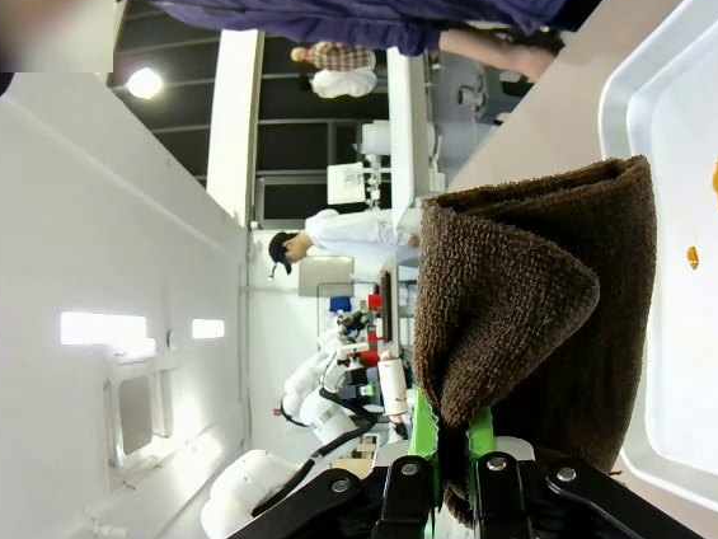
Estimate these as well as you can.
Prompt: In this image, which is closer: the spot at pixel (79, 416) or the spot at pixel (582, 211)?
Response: the spot at pixel (582, 211)

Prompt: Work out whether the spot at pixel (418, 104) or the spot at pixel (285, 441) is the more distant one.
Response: the spot at pixel (285, 441)

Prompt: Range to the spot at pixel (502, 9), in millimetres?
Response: 535 millimetres

